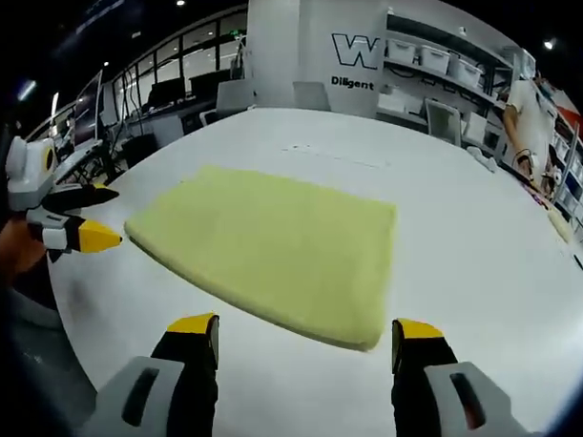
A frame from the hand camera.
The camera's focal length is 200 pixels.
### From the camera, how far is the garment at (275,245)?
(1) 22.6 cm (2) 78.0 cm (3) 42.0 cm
1

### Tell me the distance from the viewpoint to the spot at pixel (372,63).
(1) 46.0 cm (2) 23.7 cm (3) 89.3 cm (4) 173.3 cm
4

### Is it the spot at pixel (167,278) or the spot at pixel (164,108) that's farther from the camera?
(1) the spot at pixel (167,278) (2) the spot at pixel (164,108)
2

